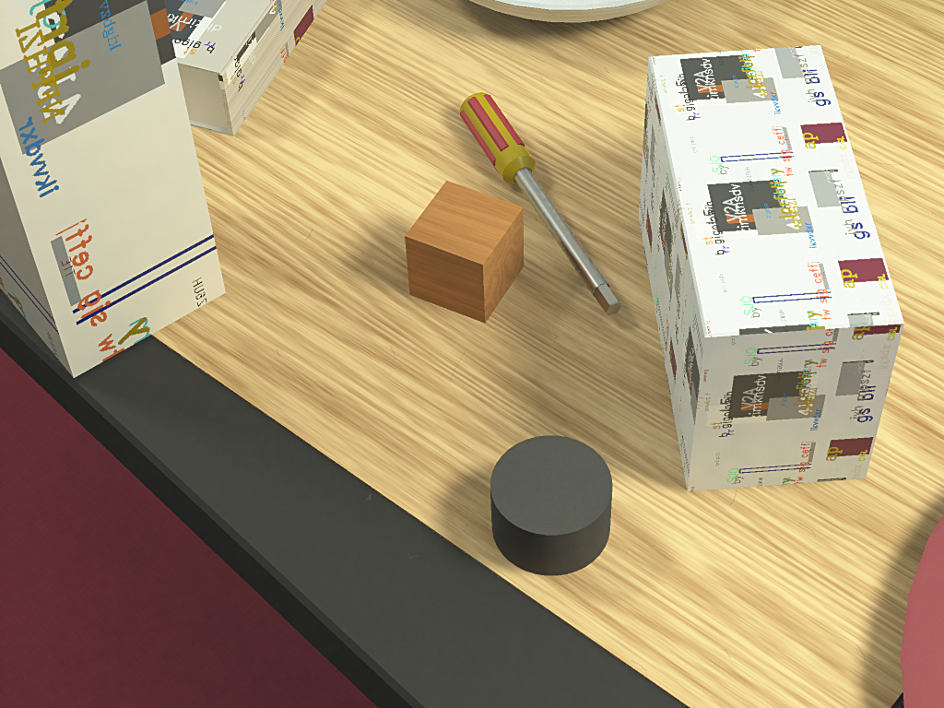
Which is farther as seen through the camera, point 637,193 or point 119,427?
point 637,193

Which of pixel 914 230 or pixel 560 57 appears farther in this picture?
pixel 560 57

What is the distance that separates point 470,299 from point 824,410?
0.140 metres

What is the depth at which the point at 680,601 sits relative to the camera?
0.549 metres

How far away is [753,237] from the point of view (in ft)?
1.768

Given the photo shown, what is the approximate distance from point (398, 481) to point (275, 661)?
3.486 ft

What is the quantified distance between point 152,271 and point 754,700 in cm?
25.4

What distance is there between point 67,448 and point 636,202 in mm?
1218

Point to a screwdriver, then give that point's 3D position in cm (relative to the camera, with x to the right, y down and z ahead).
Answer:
[521, 173], at (1.9, -6.9, 66.1)

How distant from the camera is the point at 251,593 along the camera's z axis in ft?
5.424

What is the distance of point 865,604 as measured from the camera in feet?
1.793

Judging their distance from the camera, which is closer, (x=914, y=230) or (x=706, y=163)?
(x=706, y=163)

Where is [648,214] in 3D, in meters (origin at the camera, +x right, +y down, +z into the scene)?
(0.064, -0.051, 0.627)

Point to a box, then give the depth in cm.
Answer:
(763, 270), 53.0 cm

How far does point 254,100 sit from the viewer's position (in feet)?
2.314

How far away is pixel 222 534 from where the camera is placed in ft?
1.902

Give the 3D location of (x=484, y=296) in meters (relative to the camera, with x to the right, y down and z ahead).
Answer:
(0.004, -0.021, 0.616)

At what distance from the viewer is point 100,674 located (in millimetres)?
1602

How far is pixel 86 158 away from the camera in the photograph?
55.5cm
